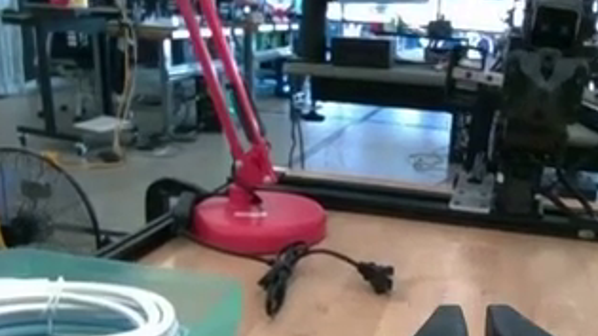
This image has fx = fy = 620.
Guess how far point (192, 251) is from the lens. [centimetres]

66.2

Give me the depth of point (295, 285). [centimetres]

58.1

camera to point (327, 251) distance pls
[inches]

24.8

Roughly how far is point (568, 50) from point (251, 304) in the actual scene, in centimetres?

37.3

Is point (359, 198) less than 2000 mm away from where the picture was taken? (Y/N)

Y

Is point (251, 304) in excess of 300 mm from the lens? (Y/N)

Y

